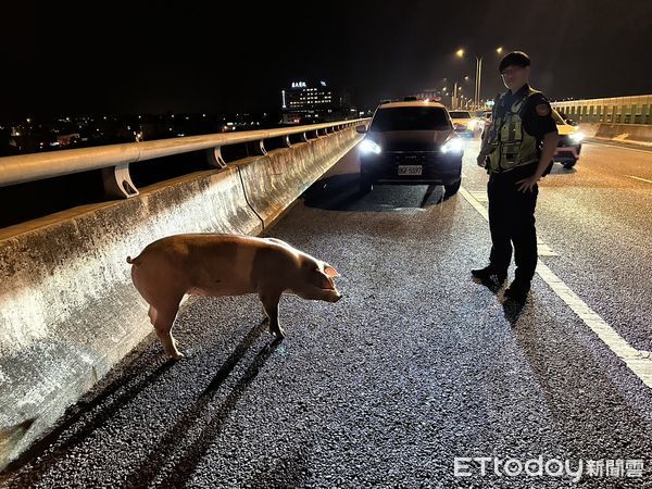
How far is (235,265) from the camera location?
3131mm

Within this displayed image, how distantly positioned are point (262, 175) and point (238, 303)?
4361 millimetres

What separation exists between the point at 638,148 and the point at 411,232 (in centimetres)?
1976

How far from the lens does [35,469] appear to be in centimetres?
222

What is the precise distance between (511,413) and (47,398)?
2.35 metres

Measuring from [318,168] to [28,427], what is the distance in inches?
489

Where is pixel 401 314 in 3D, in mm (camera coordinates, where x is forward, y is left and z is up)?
(3979, -594, -551)

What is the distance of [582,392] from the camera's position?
2.80 m

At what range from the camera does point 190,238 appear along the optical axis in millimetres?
3088

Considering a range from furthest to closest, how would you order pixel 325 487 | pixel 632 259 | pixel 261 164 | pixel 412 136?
pixel 412 136
pixel 261 164
pixel 632 259
pixel 325 487

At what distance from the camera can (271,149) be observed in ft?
39.0

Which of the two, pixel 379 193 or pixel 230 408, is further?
pixel 379 193

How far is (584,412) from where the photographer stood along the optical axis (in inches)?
103

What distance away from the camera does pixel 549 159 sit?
13.8 ft

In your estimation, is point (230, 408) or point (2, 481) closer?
point (2, 481)

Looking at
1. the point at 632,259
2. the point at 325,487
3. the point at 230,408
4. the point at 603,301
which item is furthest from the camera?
the point at 632,259

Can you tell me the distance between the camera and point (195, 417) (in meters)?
2.61

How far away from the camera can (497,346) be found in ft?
11.1

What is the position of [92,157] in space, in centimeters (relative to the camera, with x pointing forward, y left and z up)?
(331, 153, 57)

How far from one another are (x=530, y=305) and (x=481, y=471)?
2.22 meters

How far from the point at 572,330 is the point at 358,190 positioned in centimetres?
756

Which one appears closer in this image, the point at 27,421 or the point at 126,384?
the point at 27,421

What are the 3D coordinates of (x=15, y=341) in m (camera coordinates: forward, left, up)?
(2.48, 1.52, -0.48)
